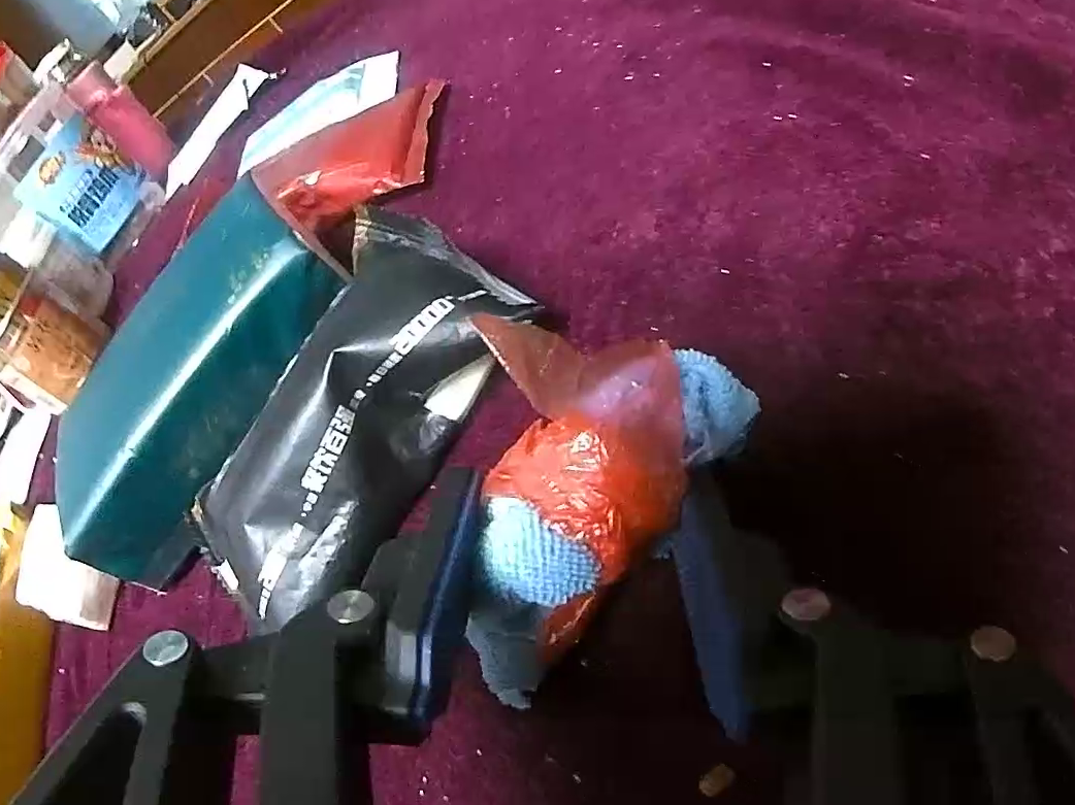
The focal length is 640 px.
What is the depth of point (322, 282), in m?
0.182
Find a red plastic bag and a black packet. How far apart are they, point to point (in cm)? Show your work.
Red plastic bag: pixel (600, 468), depth: about 10.7 cm
Black packet: pixel (343, 449), depth: about 14.8 cm
Difference across the image: about 6.3 cm
Depth difference = 14.8 - 10.7 = 4.1 cm
Distance = sqrt(difference across the image^2 + depth difference^2) = sqrt(6.3^2 + 4.1^2) = 7.5 cm
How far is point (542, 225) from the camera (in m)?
0.204
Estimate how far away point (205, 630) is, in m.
0.172
